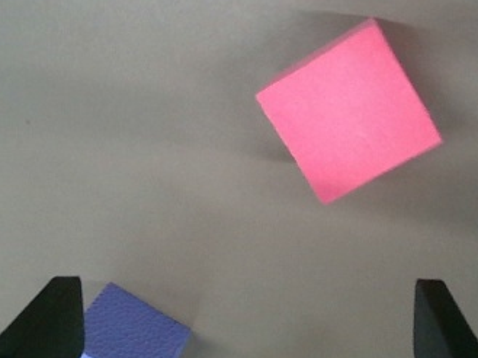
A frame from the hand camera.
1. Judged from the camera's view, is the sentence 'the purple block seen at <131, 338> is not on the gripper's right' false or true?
True.
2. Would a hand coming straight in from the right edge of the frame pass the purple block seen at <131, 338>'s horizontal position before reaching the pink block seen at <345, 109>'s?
No.
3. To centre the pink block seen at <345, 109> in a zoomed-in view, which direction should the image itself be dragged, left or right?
Left.
